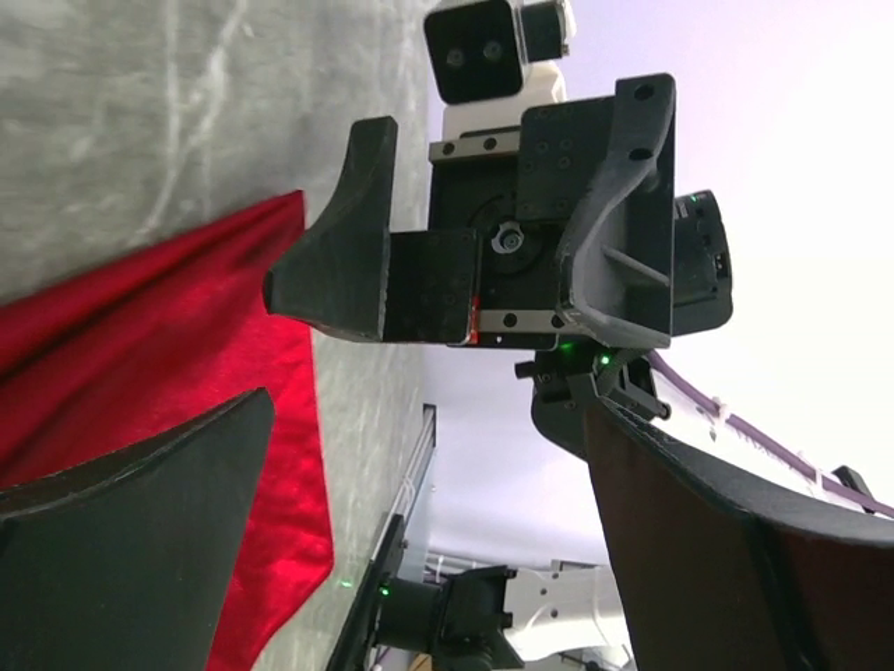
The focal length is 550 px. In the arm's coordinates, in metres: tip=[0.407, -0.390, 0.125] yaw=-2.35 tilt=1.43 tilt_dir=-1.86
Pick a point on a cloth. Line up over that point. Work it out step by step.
Cloth: at (132, 348)
Where the gripper would land: (88, 372)
Error right in the picture ~ 0.018 m
Error up in the picture ~ 0.000 m
Picture right, in the arm's axes = (cos(yaw), sin(yaw)) = (cos(-2.35), sin(-2.35)) = (-0.703, -0.711)
Picture up, in the arm's axes = (-sin(yaw), cos(yaw)) = (0.711, -0.703)
Move = error right * picture right + error up * picture up = 0.018 * (-0.703, -0.711) + 0.000 * (0.711, -0.703) = (-0.013, -0.013) m
New position = tip + move = (0.407, -0.390) + (-0.013, -0.013) = (0.394, -0.403) m
Distance to move = sqrt((-0.013)**2 + (-0.013)**2) = 0.018 m
Lined up before moving (within 0.02 m)? 0.018 < 0.02, so yes
